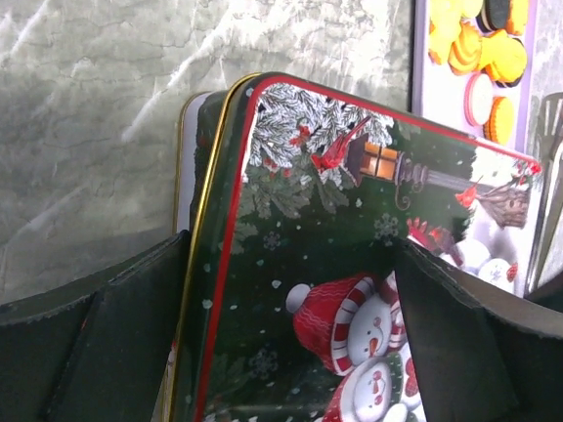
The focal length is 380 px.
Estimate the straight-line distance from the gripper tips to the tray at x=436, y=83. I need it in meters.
My estimate: 0.203 m.
